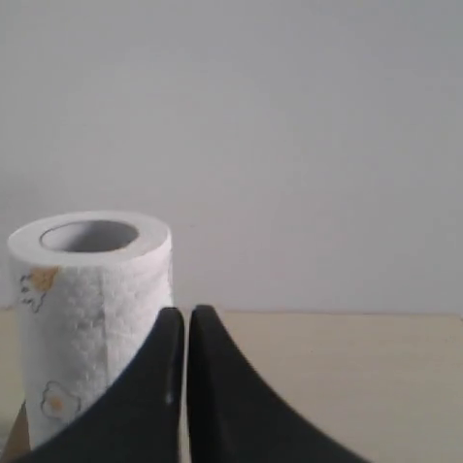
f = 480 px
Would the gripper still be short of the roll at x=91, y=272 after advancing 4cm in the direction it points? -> yep
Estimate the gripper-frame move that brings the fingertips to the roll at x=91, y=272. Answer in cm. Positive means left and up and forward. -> [4.2, -2.7, 8.9]
